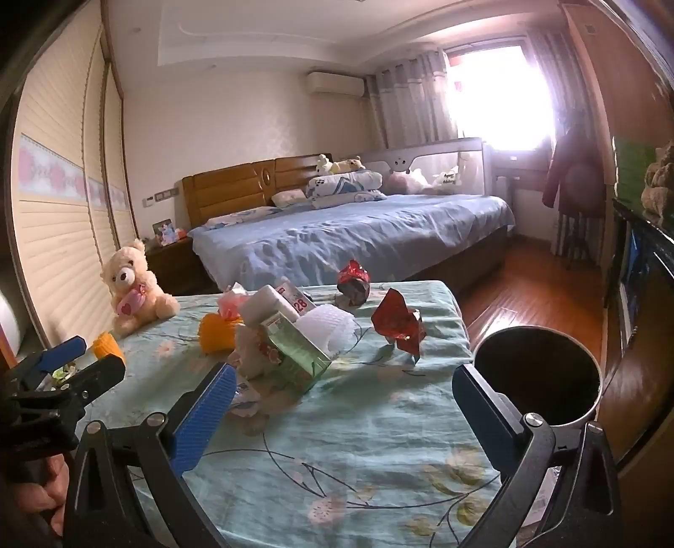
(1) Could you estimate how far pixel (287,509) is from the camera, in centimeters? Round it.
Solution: 15
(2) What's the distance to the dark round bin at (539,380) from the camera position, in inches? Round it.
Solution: 13
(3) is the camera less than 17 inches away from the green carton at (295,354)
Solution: Yes
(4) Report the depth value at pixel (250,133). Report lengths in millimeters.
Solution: 2314
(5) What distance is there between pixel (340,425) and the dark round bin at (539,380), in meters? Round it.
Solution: 0.34
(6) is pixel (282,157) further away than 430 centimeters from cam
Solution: No
